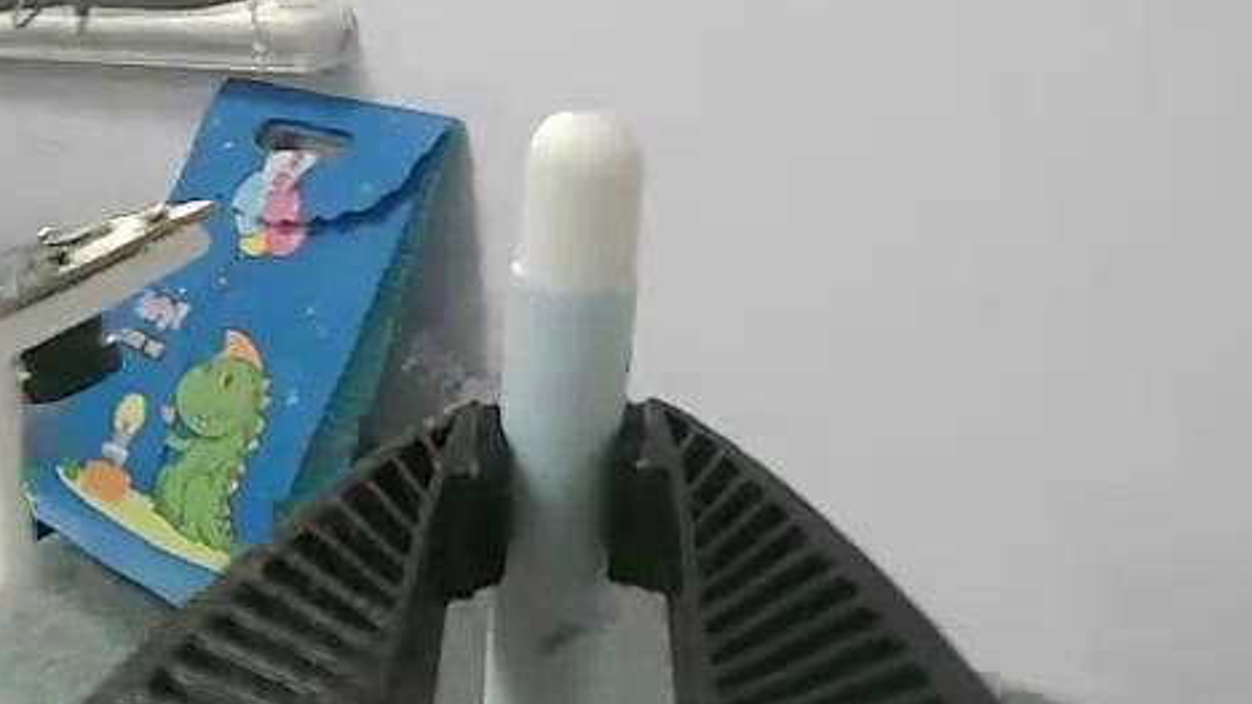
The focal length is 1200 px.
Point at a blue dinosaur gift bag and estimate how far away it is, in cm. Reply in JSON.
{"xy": [226, 421], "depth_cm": 59.2}
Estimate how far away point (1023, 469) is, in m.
0.479
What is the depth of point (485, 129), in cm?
60.9
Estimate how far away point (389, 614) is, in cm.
9.5
